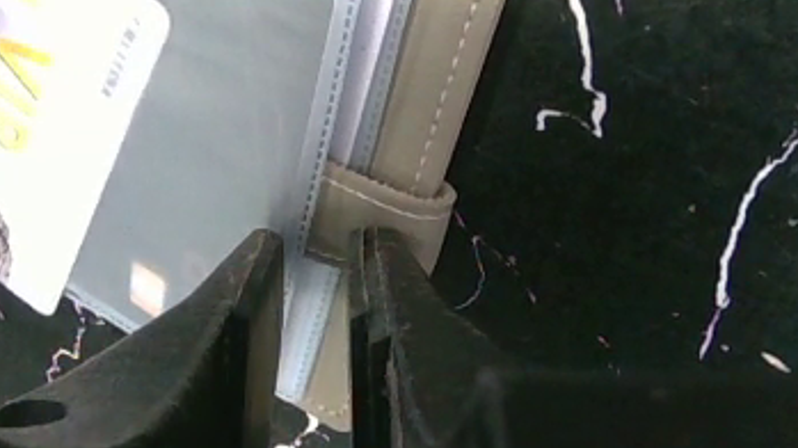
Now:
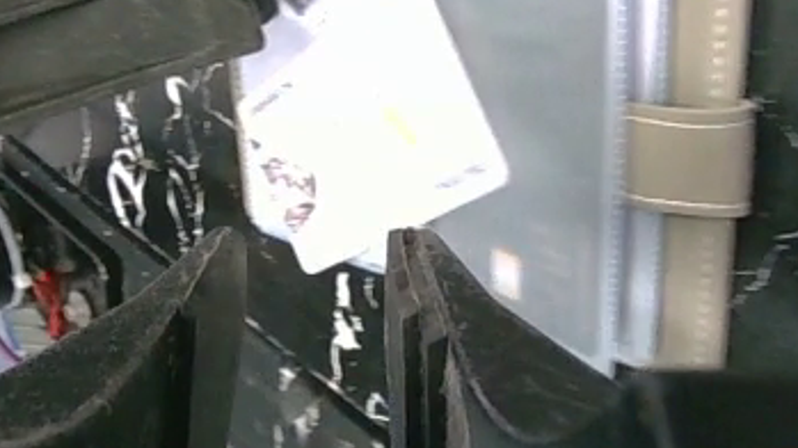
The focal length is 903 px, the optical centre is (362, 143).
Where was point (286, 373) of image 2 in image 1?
out of view
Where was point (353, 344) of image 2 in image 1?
out of view
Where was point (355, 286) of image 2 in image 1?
out of view
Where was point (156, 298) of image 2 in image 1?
on the gripper
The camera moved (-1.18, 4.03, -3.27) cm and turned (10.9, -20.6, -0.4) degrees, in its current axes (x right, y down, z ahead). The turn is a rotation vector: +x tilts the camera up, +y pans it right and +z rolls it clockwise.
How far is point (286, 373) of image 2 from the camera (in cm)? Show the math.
In image 1: out of view, so can't triangulate
Depth ≈ 31.4 cm
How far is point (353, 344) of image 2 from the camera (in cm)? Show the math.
In image 1: out of view, so can't triangulate
Depth ≈ 27.7 cm
